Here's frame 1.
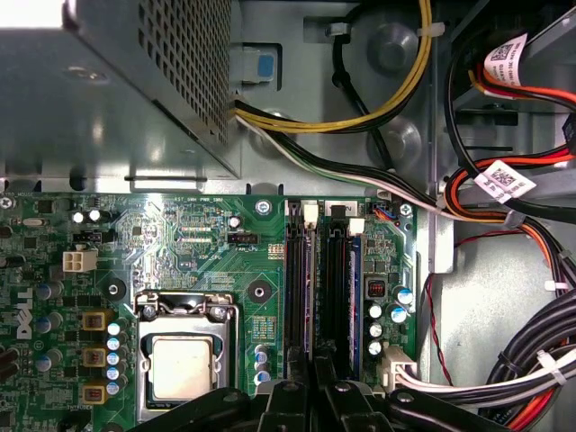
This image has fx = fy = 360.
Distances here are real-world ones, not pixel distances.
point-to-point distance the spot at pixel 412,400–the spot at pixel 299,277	0.080 m
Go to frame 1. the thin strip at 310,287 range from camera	0.165 m
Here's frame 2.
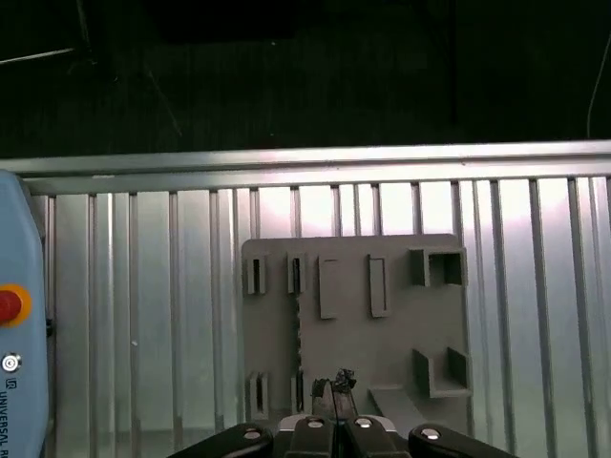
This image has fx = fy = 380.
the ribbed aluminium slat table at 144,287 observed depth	0.364 m
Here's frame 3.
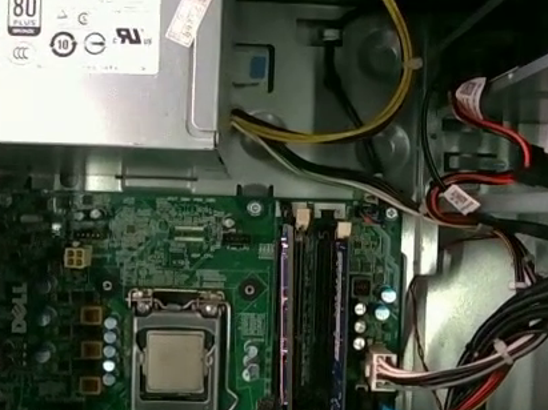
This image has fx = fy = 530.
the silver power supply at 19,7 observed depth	0.135 m
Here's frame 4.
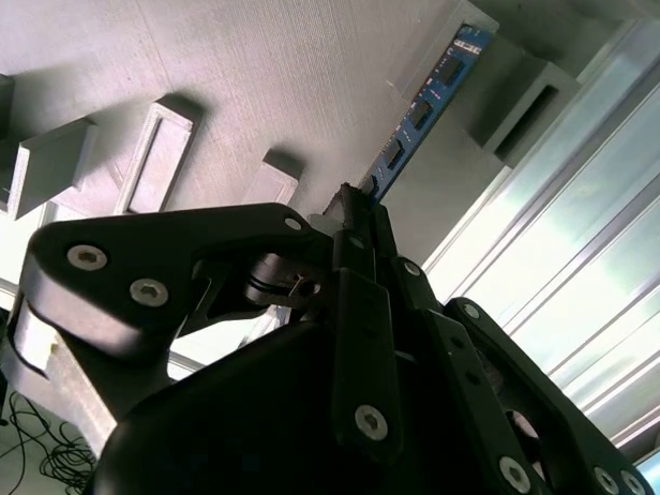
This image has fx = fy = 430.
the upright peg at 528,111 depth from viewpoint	0.150 m
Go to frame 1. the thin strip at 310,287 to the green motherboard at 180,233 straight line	0.072 m
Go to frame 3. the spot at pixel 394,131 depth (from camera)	0.294 m
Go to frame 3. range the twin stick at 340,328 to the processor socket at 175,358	0.087 m
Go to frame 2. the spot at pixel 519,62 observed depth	1.240 m
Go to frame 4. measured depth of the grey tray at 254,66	0.164 m
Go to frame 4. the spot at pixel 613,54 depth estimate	0.161 m
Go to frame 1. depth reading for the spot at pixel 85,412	0.181 m
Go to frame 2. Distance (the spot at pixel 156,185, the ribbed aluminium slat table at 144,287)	0.100 m
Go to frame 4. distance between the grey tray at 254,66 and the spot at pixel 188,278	0.112 m
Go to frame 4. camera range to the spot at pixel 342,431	0.063 m
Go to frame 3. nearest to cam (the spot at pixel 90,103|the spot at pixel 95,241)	the spot at pixel 90,103
